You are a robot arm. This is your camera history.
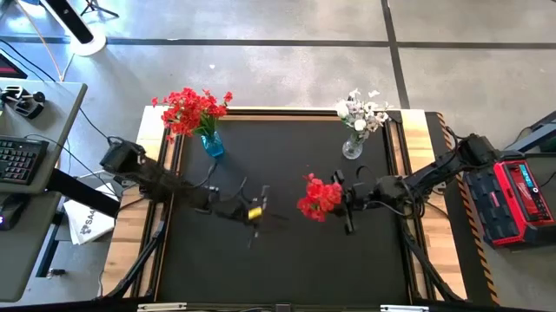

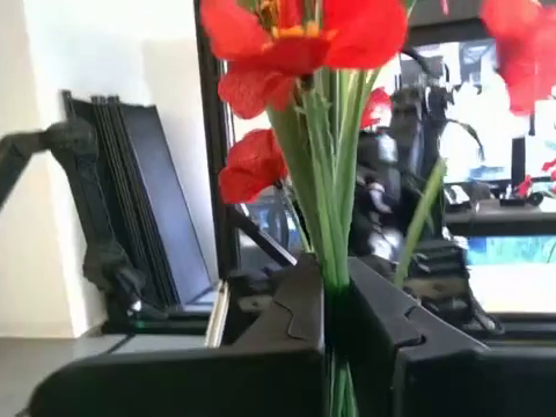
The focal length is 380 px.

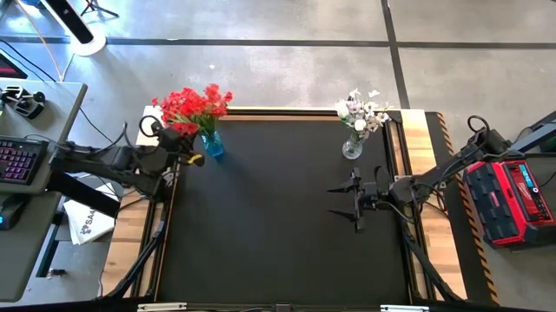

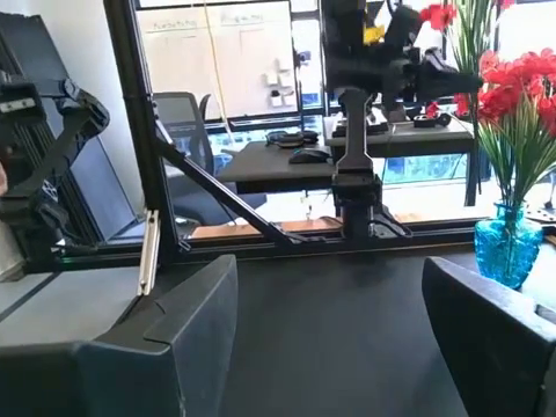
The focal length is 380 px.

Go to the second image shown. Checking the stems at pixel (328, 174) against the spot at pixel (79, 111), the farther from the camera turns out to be the spot at pixel (79, 111).
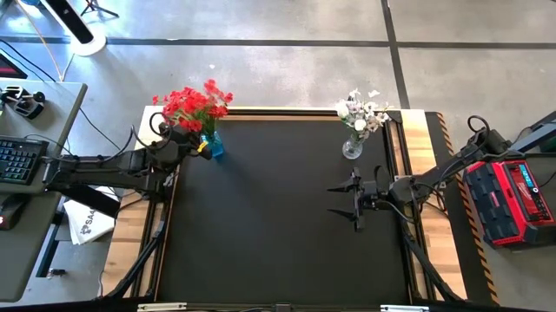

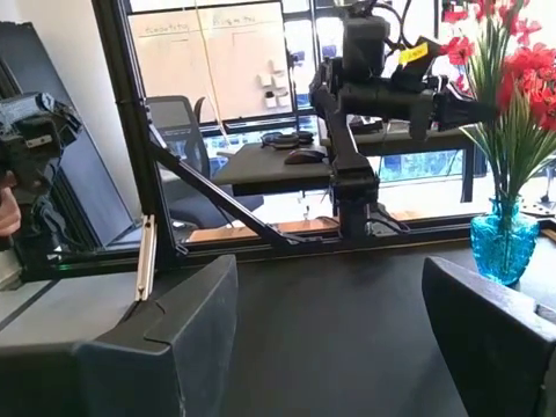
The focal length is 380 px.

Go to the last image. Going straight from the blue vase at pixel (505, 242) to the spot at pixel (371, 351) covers 0.26 m.
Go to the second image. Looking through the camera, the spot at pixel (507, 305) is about 0.68 m away.
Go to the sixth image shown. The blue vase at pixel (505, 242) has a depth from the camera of 0.51 m.
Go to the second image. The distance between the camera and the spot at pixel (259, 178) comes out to 0.12 m.
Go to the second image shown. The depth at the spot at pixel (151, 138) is 3.39 m.
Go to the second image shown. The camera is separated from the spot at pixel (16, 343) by 3.21 m.
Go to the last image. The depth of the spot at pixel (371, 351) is 0.44 m.
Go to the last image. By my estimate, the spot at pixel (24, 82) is 2.86 m from the camera.
